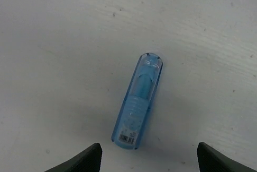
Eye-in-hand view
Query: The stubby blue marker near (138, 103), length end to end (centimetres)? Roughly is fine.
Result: Probably 8cm.
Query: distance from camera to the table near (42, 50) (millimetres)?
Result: Somewhere near 179mm.
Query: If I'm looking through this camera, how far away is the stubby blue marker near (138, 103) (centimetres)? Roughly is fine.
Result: Estimated at 17cm.
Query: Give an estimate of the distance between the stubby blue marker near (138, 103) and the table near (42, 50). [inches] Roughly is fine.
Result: ~4in
